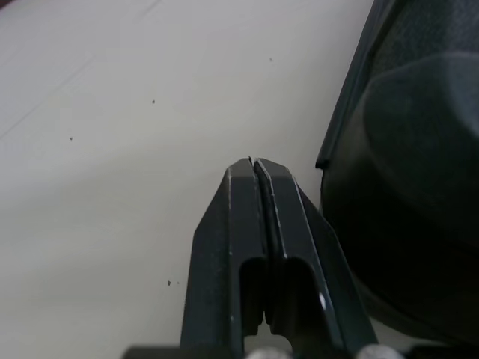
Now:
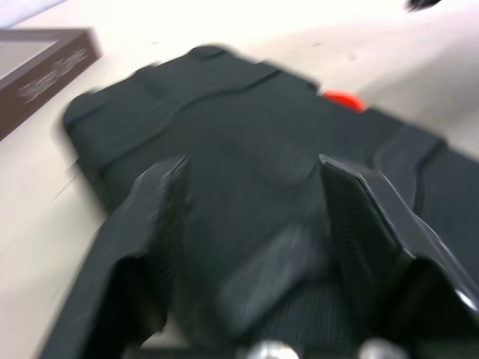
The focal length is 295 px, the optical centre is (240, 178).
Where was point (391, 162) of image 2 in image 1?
out of view
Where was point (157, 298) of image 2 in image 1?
on the gripper
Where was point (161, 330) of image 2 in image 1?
on the gripper
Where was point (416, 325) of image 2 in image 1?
on the gripper
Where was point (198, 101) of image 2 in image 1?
out of view
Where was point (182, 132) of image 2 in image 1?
out of view
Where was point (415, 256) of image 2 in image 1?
on the gripper
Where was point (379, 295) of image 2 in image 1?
on the gripper
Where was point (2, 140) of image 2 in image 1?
out of view
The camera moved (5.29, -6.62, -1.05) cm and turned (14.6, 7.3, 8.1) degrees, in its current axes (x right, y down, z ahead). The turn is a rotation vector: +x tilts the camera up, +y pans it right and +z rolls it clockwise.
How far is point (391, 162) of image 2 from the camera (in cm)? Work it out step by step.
Same point in image 1: out of view, so can't triangulate
Depth ≈ 11.1 cm
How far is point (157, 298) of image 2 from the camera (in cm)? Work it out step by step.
Same point in image 1: it moves with the camera, so can't triangulate
Depth ≈ 6.2 cm
